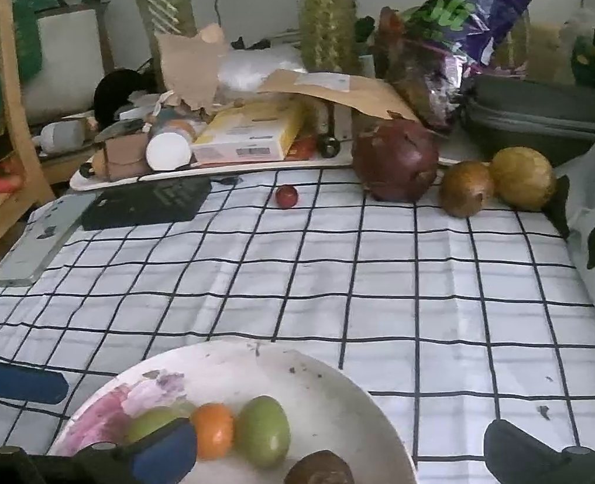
What's the camera's distance to pixel (302, 472)? Give it in cm. Answer: 17.8 cm.
I'd like the distance from the camera to pixel (34, 100). Give it in cm. Answer: 88.1 cm.
Pixel (426, 119) or pixel (92, 58): which one is nearer the camera? Answer: Pixel (426, 119).
quick q: pixel (32, 8) farther from cam than pixel (100, 279)? Answer: Yep.
Measure the straight-line distance from pixel (426, 119) to pixel (34, 100). Give it in cm. Answer: 90.8 cm.
Pixel (456, 30) — depth? Give it in cm. Answer: 40.9 cm.
